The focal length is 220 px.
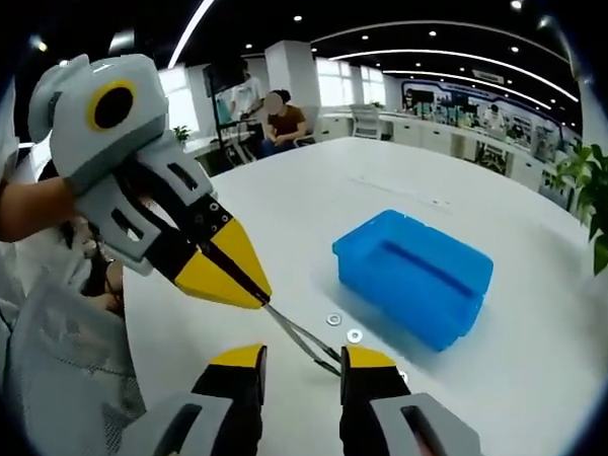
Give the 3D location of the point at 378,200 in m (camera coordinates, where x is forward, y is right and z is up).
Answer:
(0.432, 0.157, 0.060)

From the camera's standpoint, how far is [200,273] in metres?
0.096

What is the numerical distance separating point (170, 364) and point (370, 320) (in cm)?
22.9

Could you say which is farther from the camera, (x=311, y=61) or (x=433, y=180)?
(x=311, y=61)

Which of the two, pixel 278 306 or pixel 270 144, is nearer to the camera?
pixel 278 306

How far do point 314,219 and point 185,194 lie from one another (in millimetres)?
293

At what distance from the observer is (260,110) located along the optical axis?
7.220ft

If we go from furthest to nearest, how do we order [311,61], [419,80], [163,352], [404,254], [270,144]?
[419,80] > [311,61] > [270,144] > [404,254] > [163,352]

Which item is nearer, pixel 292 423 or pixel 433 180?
pixel 292 423

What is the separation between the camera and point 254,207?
45.8cm

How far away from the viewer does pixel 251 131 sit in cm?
220.8

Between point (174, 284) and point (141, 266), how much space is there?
0.070 ft

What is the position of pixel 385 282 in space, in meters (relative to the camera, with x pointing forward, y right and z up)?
(0.188, 0.077, -0.050)

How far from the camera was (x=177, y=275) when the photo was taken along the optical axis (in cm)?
9.0

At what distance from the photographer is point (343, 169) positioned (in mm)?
608

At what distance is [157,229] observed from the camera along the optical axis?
0.093 metres

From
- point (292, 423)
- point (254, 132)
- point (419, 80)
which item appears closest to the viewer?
point (292, 423)

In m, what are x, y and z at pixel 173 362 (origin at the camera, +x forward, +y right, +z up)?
(0.171, -0.145, -0.147)

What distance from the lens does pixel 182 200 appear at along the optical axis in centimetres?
10.7

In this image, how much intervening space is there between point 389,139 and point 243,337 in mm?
3045

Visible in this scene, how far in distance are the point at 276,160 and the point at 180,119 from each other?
3912 mm

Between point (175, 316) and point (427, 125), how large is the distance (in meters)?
2.709

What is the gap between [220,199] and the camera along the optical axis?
0.529 m
